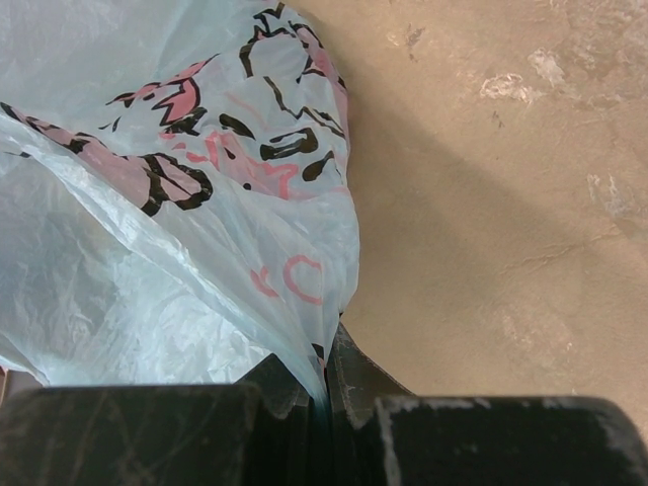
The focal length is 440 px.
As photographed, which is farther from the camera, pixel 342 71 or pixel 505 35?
pixel 342 71

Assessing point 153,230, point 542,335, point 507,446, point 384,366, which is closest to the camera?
point 507,446

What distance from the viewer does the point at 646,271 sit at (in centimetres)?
21.0

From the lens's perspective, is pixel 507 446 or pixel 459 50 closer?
pixel 507 446

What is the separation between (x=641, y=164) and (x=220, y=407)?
0.238 m

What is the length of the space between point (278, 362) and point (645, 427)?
8.83 inches

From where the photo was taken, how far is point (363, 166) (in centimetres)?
29.5

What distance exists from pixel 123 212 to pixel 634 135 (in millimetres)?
222

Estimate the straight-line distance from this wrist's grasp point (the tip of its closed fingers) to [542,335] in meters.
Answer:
0.157

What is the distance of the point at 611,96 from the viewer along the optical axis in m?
0.208

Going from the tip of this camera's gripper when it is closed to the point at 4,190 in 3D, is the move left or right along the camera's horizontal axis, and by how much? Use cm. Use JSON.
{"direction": "left", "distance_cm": 13.2}

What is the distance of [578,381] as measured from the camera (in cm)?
23.5

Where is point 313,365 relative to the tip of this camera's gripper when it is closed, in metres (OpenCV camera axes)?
(-0.001, -0.002, -0.054)

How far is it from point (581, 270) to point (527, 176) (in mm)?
57

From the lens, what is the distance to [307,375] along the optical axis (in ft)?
0.290

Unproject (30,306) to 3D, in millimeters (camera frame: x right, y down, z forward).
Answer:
(-123, 27, 183)

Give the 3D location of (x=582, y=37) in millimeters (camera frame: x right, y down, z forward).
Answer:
(125, -99, 211)

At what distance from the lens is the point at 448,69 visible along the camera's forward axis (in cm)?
25.1

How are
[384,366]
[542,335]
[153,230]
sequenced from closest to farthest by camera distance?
1. [153,230]
2. [542,335]
3. [384,366]

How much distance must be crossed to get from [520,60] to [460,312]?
0.145 m

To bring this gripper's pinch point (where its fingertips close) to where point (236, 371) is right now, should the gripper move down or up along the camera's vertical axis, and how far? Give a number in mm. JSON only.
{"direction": "down", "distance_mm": 19}

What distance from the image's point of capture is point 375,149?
28.7 centimetres

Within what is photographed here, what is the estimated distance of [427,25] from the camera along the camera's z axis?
254mm

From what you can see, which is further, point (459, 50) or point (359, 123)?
point (359, 123)

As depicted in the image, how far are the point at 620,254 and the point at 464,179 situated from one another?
8.8 centimetres

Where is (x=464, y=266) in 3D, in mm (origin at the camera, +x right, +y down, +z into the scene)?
(84, 14, 264)

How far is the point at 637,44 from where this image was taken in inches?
7.84
